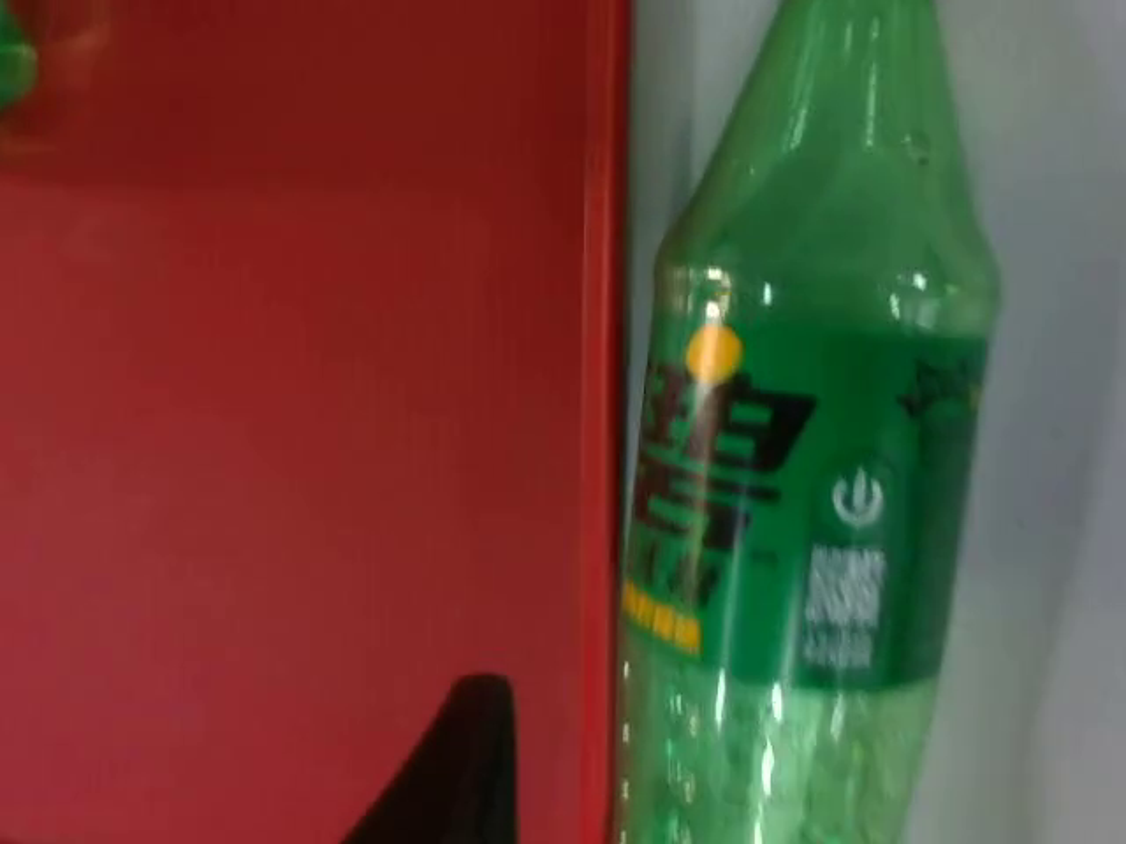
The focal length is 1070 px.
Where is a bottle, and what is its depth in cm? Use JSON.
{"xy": [827, 306], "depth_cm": 17.8}
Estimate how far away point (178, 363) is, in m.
0.26
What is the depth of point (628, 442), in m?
0.24
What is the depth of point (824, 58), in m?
0.22
